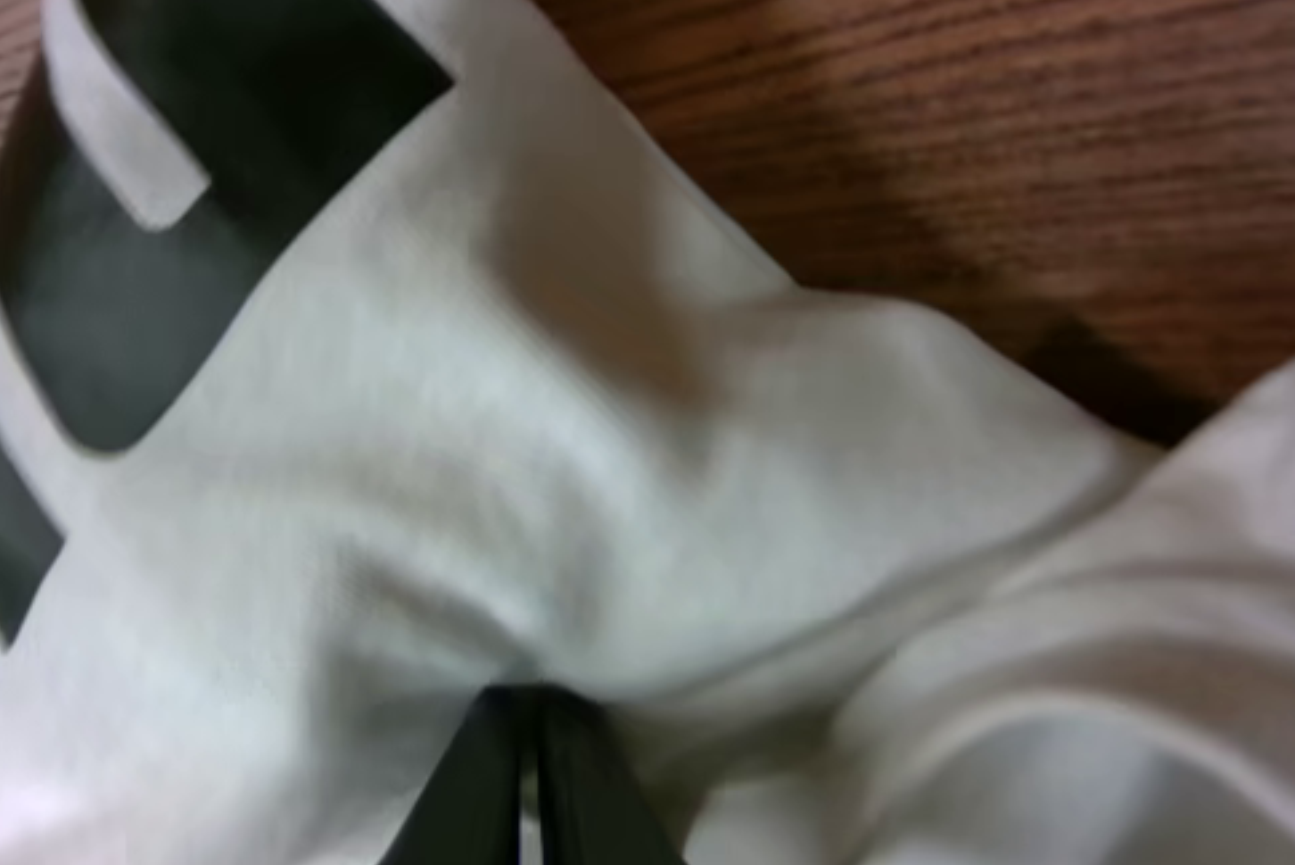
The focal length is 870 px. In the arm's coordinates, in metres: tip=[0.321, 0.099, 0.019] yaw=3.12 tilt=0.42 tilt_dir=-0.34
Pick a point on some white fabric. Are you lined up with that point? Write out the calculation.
White fabric: at (991, 654)
Where the gripper would land: (631, 601)
Error right in the picture ≈ 0.043 m
Error up in the picture ≈ 0.012 m, after correcting for the viewing angle (in raw pixels, the point is below the landing spot)
Picture right, in the arm's axes = (cos(yaw), sin(yaw)) = (cos(3.12), sin(3.12)) = (-1.000, 0.022)
Picture up, in the arm's axes = (-sin(yaw), cos(yaw)) = (-0.022, -1.000)
Move = error right · picture right + error up · picture up = 0.043 · (-1.000, 0.022) + 0.012 · (-0.022, -1.000) = (-0.043, -0.011) m
Goal = tip + move = (0.321, 0.099) + (-0.043, -0.011) = (0.278, 0.088) m
Length of the move = √((-0.043)² + (-0.011)²) = 0.044 m
Lined up (within 0.02 m)? 0.044 ≥ 0.02, so no
